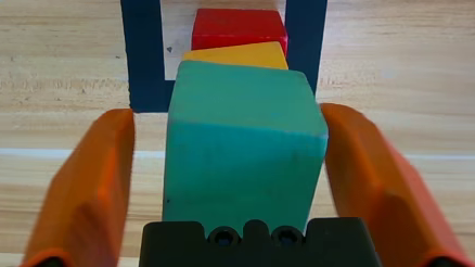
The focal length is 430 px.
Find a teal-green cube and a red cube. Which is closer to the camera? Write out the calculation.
Teal-green cube: at (246, 141), depth ≈ 11.0 cm
Red cube: at (219, 27), depth ≈ 18.2 cm
Depths: 11.0 < 18.2
Closer to the camera: teal-green cube
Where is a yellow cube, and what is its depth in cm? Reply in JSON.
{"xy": [258, 54], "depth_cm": 16.0}
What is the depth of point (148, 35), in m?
0.221
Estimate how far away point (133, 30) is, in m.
0.220
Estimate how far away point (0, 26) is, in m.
0.223
